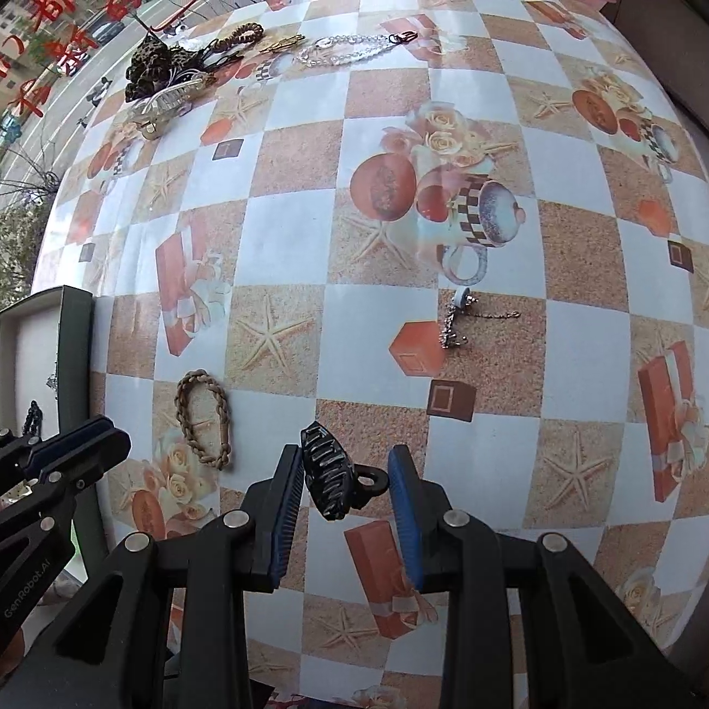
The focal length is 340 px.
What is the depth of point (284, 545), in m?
0.078
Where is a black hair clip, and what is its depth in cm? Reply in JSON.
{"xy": [339, 486], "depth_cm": 11.3}
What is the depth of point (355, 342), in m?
0.191
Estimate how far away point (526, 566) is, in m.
0.063
